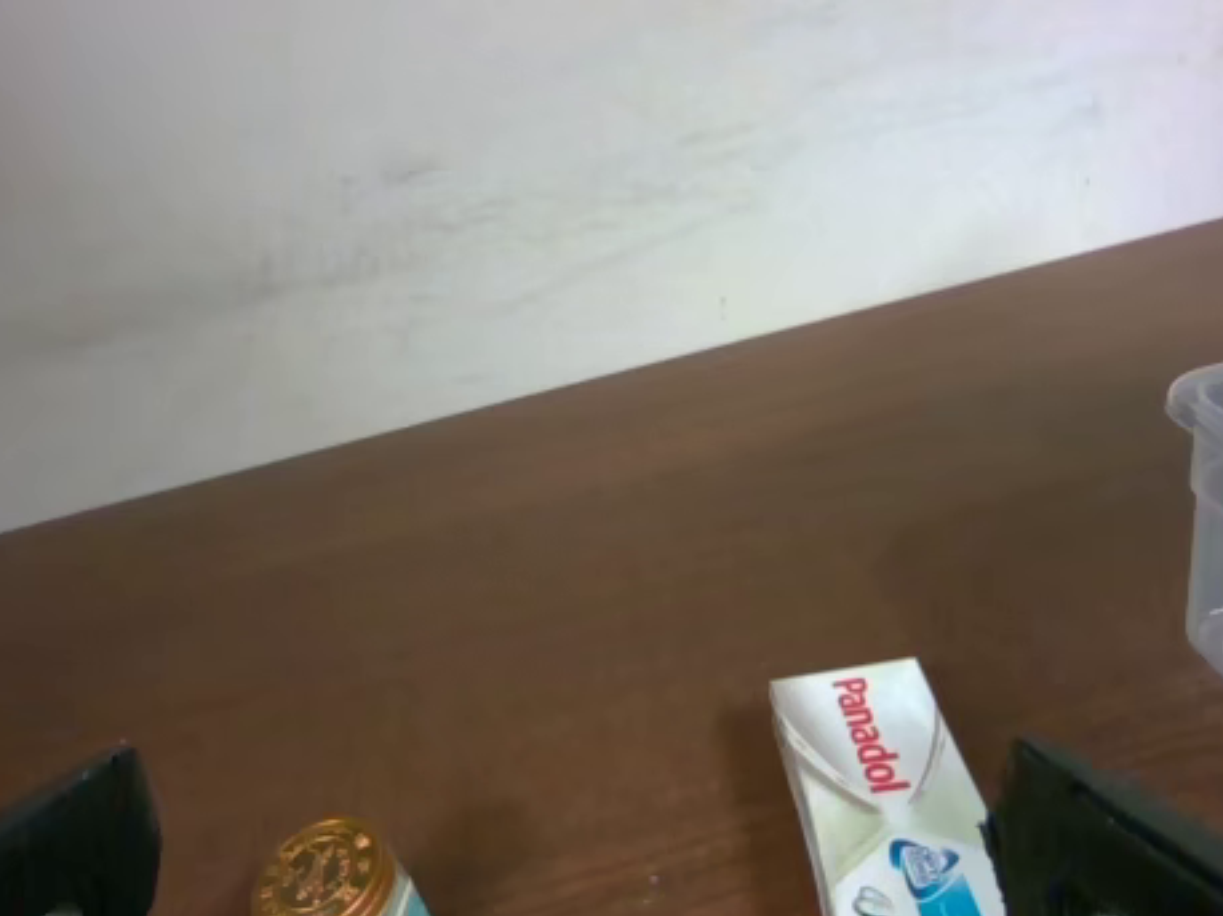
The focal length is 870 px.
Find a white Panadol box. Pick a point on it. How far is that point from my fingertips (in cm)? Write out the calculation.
Where the fingertips would meet: at (574, 790), depth ≈ 9.5 cm
White Panadol box: at (885, 791), depth ≈ 25.1 cm
Ahead = object depth - fingertip depth = 25.1 - 9.5 = 15.6 cm
Right of the fingertips ≈ 8.9 cm
Down from the fingertips ≈ 5.6 cm
Distance = sqrt(ahead^2 + right^2 + down^2) = sqrt(15.6^2 + 8.9^2 + 5.6^2) = 18.8 cm
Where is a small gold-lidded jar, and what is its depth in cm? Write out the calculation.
Position in the image: (340, 909)
Edges: (255, 889), (412, 889)
Apparent span = 412 - 255 = 157 px
Actual span ≈ 4.4 cm
Depth = focal length * actual span / apparent span = 870 * 4.4 / 157 = 24.4 cm
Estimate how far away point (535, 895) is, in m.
0.282
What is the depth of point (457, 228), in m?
0.582
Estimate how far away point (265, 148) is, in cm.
54.9
